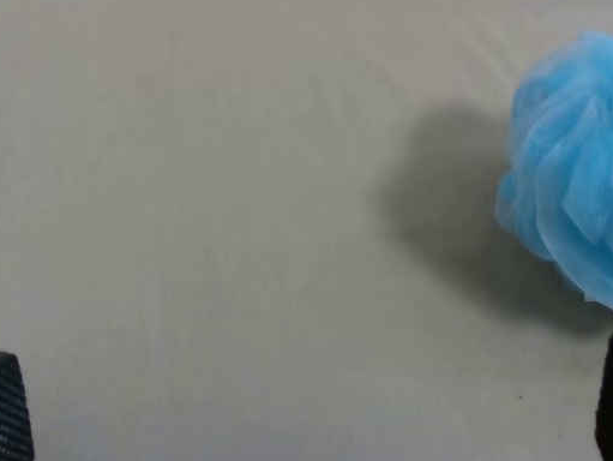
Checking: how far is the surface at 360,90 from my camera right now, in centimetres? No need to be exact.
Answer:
Somewhere near 48 cm.
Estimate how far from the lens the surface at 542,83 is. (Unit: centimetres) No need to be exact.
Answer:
Somewhere near 37 cm.
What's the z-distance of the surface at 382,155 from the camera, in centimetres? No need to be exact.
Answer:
Maybe 45 cm.
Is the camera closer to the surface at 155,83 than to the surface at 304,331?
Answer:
nope
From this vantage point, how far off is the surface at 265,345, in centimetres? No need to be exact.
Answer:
It's roughly 38 cm from the lens.
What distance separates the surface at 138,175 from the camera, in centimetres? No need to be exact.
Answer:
Approximately 43 cm.
